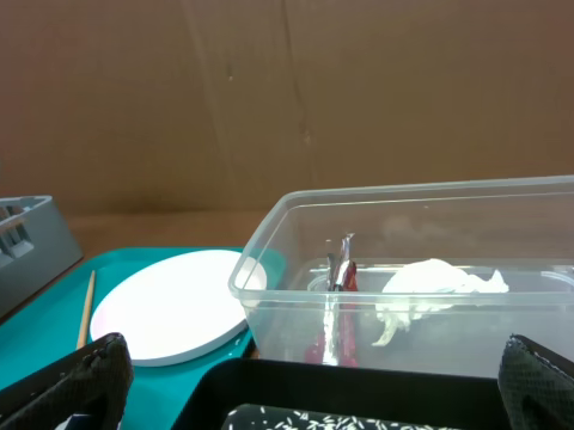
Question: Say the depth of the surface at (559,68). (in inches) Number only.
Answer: 18.4

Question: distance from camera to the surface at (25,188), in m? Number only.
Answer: 0.818

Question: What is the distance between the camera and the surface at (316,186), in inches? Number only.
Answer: 25.0

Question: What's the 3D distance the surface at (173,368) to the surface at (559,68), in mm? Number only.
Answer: 565

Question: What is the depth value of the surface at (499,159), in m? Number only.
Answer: 0.536

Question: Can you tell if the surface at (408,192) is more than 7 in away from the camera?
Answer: yes

